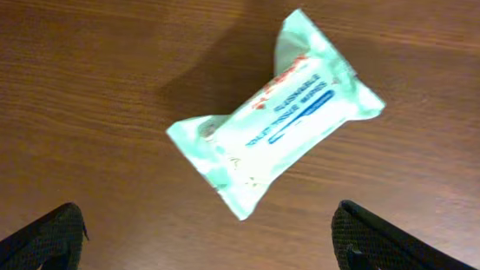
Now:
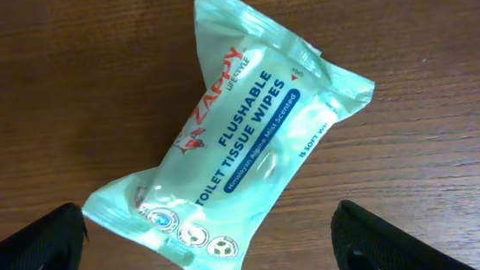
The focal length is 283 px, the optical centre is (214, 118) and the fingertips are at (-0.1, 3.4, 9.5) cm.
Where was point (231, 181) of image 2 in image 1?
[273, 137]
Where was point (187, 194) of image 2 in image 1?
[242, 138]
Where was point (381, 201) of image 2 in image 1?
[366, 190]
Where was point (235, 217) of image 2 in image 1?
[268, 162]
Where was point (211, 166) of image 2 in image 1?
[264, 123]
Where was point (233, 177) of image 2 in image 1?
[275, 135]
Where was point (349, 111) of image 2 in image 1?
[362, 116]
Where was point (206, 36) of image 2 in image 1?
[285, 42]
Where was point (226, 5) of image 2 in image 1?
[307, 27]
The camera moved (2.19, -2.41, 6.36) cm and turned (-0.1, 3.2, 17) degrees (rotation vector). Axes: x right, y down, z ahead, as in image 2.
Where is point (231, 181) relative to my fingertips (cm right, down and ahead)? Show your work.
Same point in image 1: (273, 137)
Lens distortion: small
With the camera's turn undone = (273, 137) rotated by (0.1, -3.2, -17) degrees = (260, 121)
Disparity in y = 121 − 181 = -60 px
Pixels from centre = 121 − 118 = 3 px
Depth = (focal length × move down − pixels from centre × move ahead) / disparity = (283 × (-2.41) − 3 × 6.36) / (-60) = (-682.03 − 19.08) / (-60) = -701.11 / (-60) = 11.7 cm
Right of the camera = (x − centre x) × depth / focal length = (231 − 214) × 11.7 / 283 = 0.7 cm
Down from the camera = (y − centre y) × depth / focal length = (181 − 118) × 11.7 / 283 = 2.6 cm
From the fingertips = (right, down, depth) − fingertips = (0.7, 2.6, 11.7) − (-0.1, 3.4, 9.5) = (0.8, -0.8, 2.2) cm
Between the fingers? no
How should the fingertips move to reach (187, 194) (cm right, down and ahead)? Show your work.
Same point in image 1: (242, 138)
Lens distortion: small
With the camera's turn undone = (242, 138) rotated by (0.1, -3.2, -17) degrees = (231, 131)
Disparity in y = 131 − 194 = -63 px
Pixels from centre = 131 − 118 = 13 px
Depth = (focal length × move down − pixels from centre × move ahead) / disparity = (283 × (-2.41) − 13 × 6.36) / (-63) = (-682.03 − 82.68) / (-63) = -764.71 / (-63) = 12.1 cm
Right of the camera = (x − centre x) × depth / focal length = (187 − 214) × 12.1 / 283 = -1.2 cm
Down from the camera = (y − centre y) × depth / focal length = (194 − 118) × 12.1 / 283 = 3.2 cm
From the fingertips = (right, down, depth) − fingertips = (-1.2, 3.2, 12.1) − (-0.1, 3.4, 9.5) = (-1.1, -0.2, 2.6) cm
Between the fingers? no
